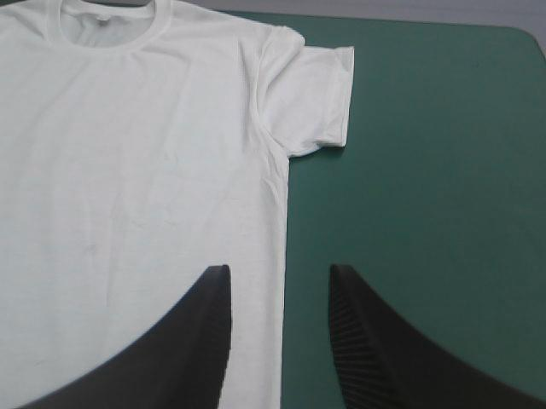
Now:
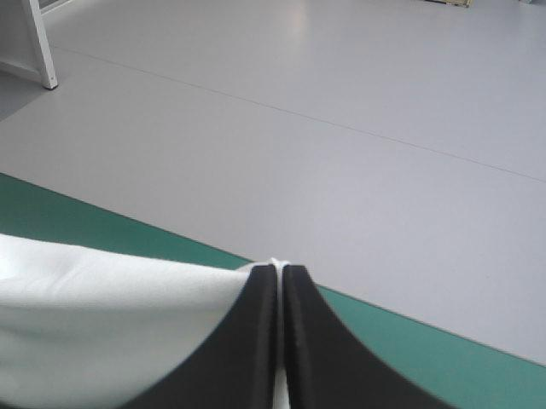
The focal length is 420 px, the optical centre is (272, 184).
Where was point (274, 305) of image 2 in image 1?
on the gripper
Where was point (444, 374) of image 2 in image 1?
[418, 42]
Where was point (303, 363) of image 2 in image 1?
on the gripper
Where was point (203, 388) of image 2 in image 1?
on the gripper
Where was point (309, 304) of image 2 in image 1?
on the gripper
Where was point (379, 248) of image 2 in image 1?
out of view
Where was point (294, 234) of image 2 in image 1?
out of view
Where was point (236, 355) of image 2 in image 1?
on the gripper
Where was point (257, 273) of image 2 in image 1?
on the gripper
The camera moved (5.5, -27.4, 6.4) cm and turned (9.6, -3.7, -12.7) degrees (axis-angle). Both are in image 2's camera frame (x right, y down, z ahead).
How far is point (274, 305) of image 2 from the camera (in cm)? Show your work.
In image 1: it moves with the camera, so can't triangulate
Depth ≈ 10.1 cm
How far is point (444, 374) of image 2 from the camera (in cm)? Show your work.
In image 1: (418, 42)
Lens distortion: small
Corrected for the turn = (418, 42) rotated by (-9.6, 3.7, 12.7) degrees = (463, 151)
Disparity in y = 151 − 374 = -223 px
Pixels from centre = 151 − 184 = -33 px
Depth = (focal length × move down − pixels from centre × move ahead) / disparity = (420 × (-27.4) − (-33) × 6.4) / (-223) = (-11508 − (-211.2)) / (-223) = -11296.8 / (-223) = 50.7 cm
